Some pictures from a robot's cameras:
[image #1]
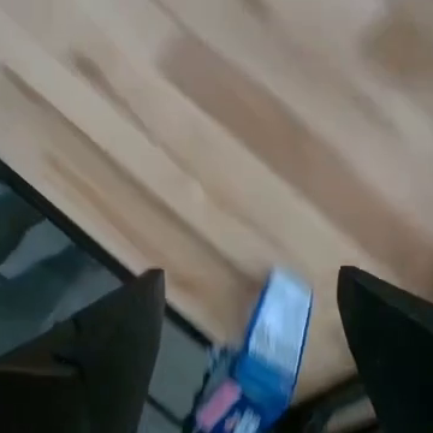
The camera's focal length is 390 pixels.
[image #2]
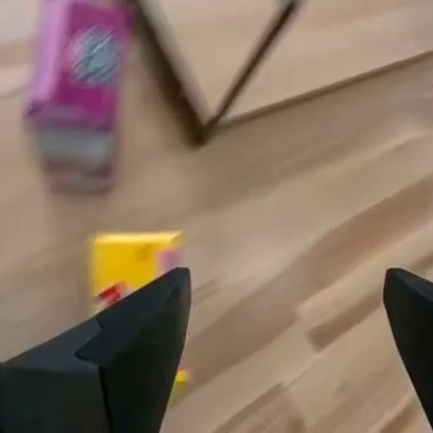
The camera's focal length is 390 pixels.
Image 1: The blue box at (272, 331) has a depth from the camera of 285 mm.
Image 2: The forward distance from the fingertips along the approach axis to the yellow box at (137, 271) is 65 mm.
